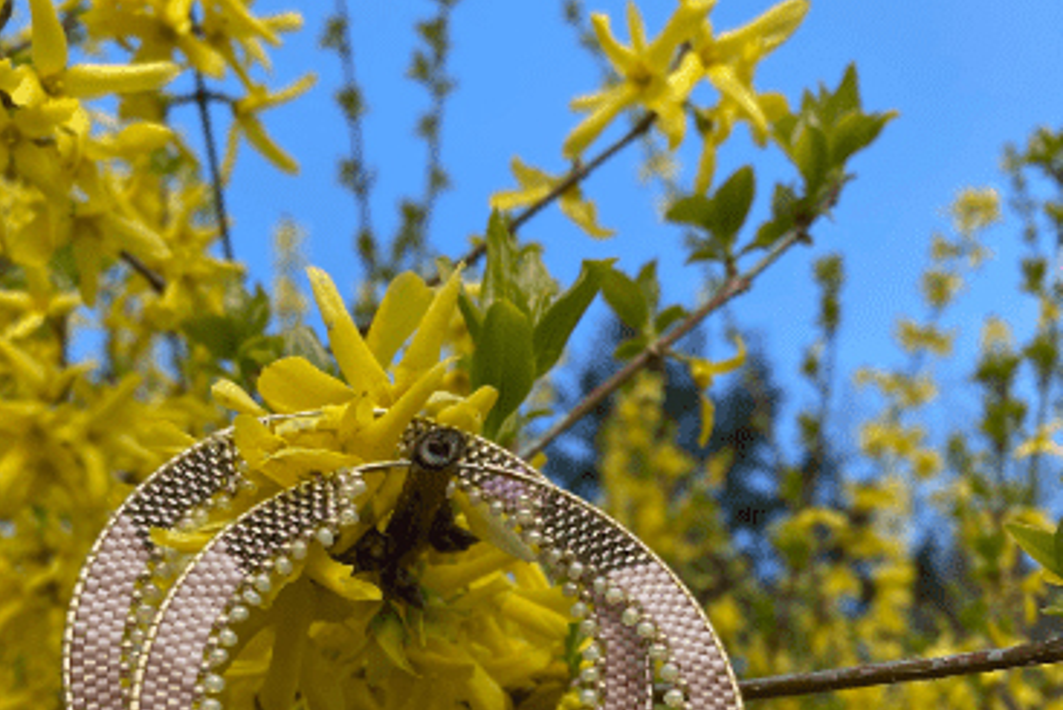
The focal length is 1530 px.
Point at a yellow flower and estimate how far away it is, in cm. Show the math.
Location: (687, 68)
Endpoints: (574, 105), (800, 21)
Size in pixels = sqrt((800 - 574)^2 + (105 - 21)^2) = 241 px
Real size: about 3.1 cm
Depth = focal length * real size / size in pixels = 1530 * 3.1 / 241 = 19.7 cm
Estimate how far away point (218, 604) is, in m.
0.124
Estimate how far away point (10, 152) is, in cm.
15.9
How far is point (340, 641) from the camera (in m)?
0.138
